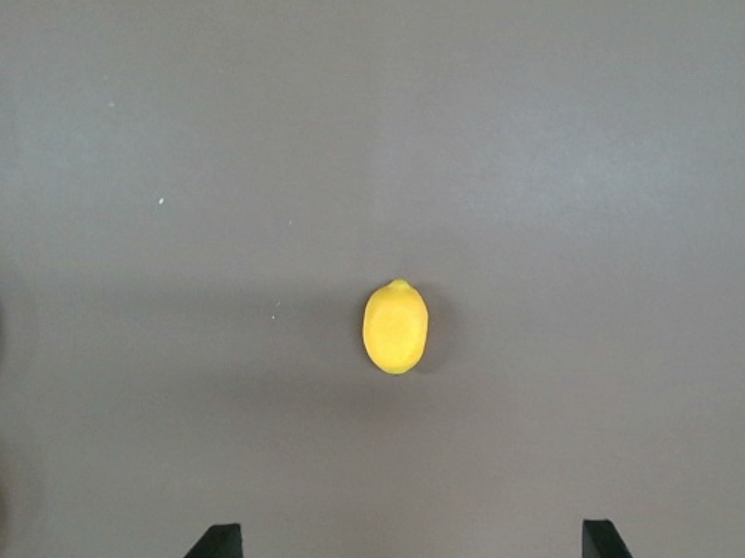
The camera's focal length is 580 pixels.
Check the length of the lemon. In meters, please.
0.089 metres
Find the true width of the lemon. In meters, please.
0.059 metres
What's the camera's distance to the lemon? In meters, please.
0.535 metres
